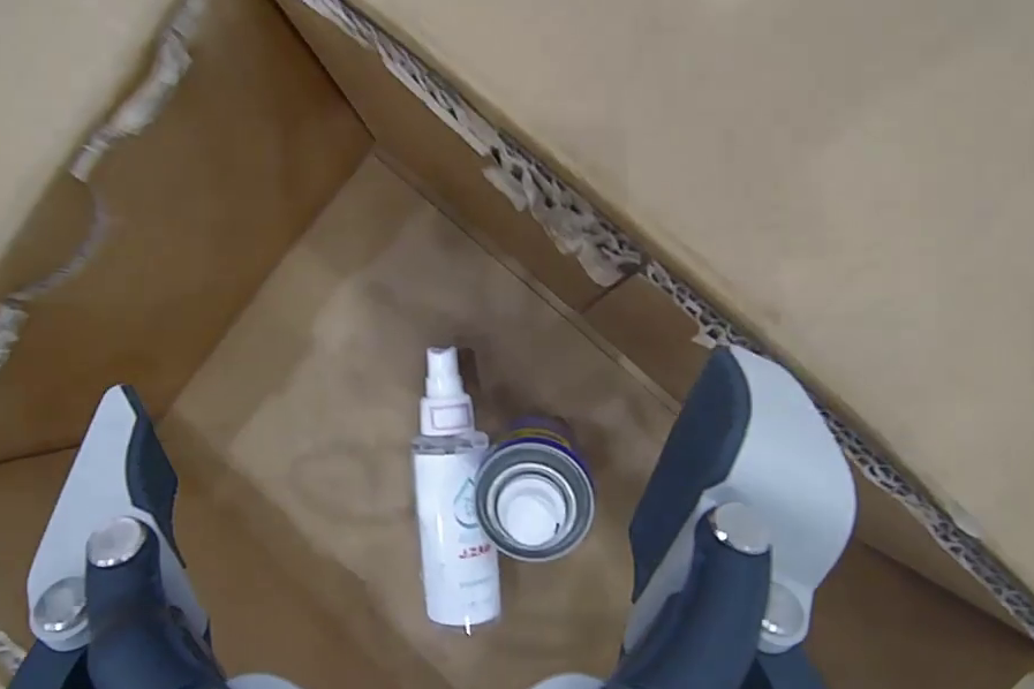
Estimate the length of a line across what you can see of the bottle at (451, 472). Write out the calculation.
True span: about 13.1 cm
Opposite edges: (441, 348), (465, 628)
Apparent span = sqrt((465 - 441)^2 + (628 - 348)^2) = 281 px
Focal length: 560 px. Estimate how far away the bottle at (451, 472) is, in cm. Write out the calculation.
Distance from the camera = focal length * true span / apparent span = 560 * 13.1 / 281 = 26.1 cm
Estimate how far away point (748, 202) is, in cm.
13.1
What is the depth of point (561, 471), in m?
0.192
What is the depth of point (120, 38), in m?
0.167
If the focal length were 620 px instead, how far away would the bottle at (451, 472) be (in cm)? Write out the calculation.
Distance from the camera = focal length * true span / apparent span = 620 * 13.1 / 281 = 28.9 cm
